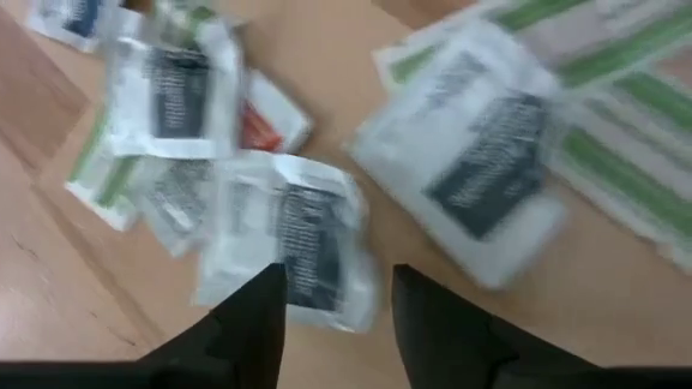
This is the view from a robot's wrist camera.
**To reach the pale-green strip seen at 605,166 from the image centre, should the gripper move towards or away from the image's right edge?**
towards

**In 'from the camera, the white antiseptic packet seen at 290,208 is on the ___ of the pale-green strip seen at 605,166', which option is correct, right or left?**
left

